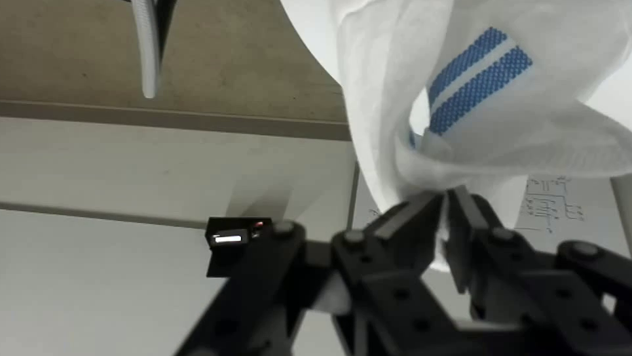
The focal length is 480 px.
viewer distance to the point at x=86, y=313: 1.50 m
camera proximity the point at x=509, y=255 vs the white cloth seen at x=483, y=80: The point at x=509, y=255
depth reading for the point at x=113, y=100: 2.06 m
